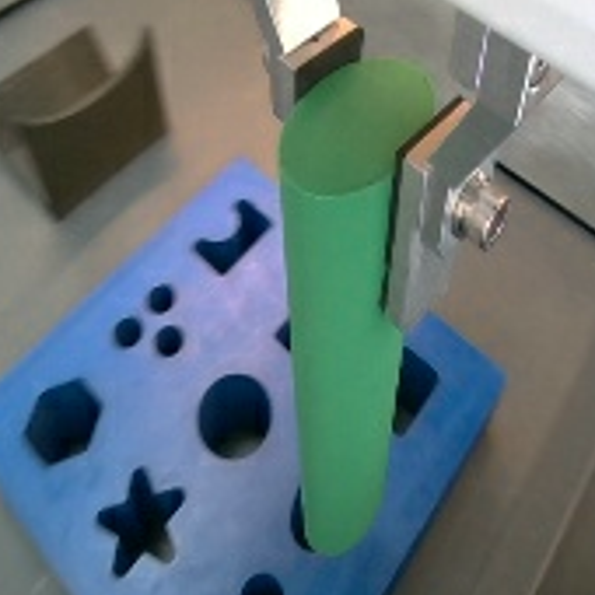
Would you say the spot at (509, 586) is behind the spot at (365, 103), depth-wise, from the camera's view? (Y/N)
Y
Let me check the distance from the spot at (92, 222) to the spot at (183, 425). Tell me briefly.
Around 20.5 centimetres.
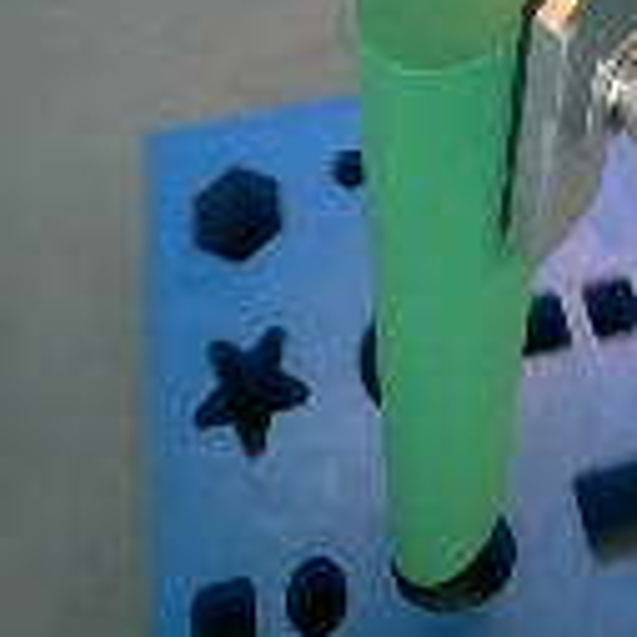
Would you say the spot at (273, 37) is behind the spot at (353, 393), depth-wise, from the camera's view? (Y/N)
Y
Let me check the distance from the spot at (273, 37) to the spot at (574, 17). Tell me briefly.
Around 39.0 centimetres.
